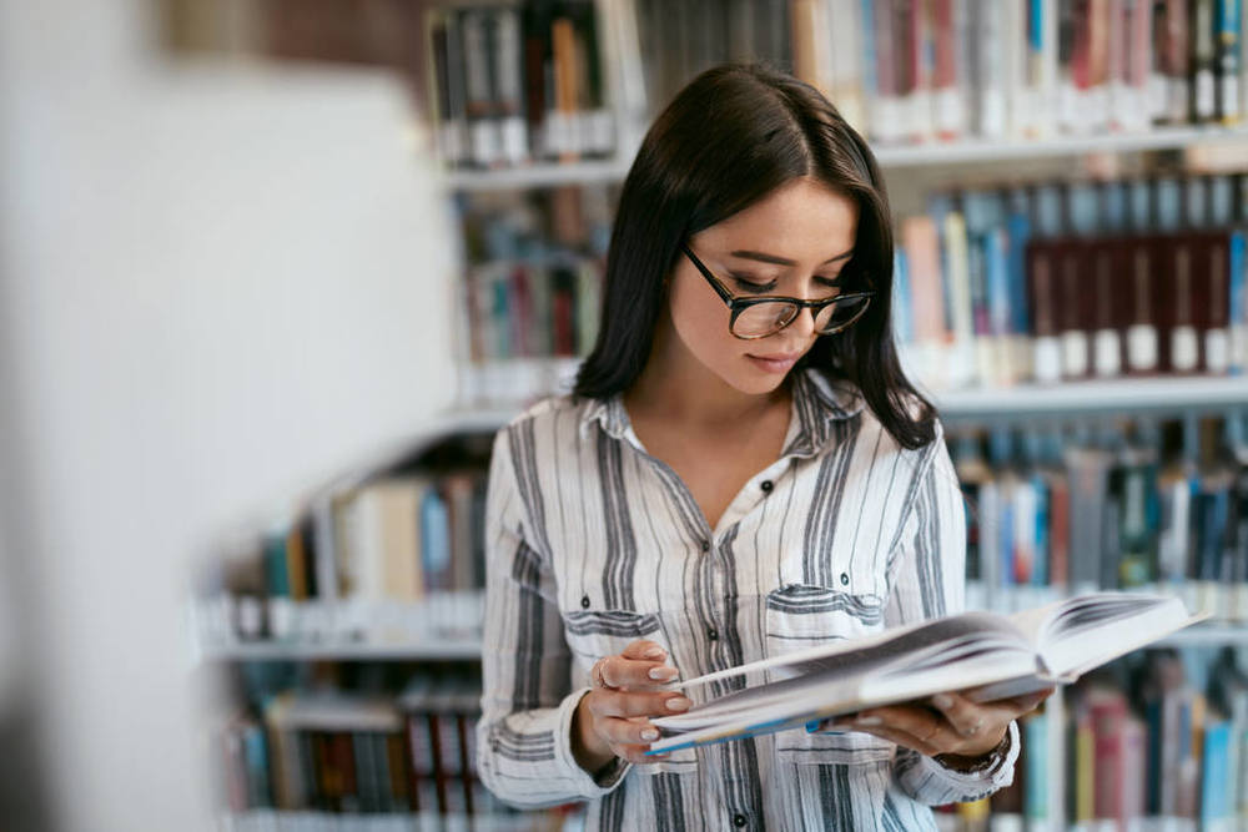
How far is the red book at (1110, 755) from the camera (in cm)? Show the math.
Endpoints: (1108, 690), (1108, 819)
Physical size ≈ 23.5 cm
Apparent size = 819 - 690 = 129 px
Focal length ≈ 1050 px
Distance = focal length * physical size / apparent size = 1050 * 23.5 / 129 = 191.3 cm
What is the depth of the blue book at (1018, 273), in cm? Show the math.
Endpoints: (1018, 213), (1018, 333)
Physical size ≈ 21.5 cm
Apparent size = 333 - 213 = 120 px
Distance = focal length * physical size / apparent size = 1050 * 21.5 / 120 = 188.1 cm
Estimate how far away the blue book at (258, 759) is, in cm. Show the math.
Endpoints: (252, 722), (261, 806)
Physical size ≈ 16.9 cm
Apparent size = sqrt((261 - 252)^2 + (806 - 722)^2) = 84 px
Distance = focal length * physical size / apparent size = 1050 * 16.9 / 84 = 211.2 cm
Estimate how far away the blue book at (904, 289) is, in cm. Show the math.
Endpoints: (900, 246), (904, 344)
Physical size ≈ 17.9 cm
Apparent size = sqrt((904 - 900)^2 + (344 - 246)^2) = 98 px
Distance = focal length * physical size / apparent size = 1050 * 17.9 / 98 = 191.8 cm
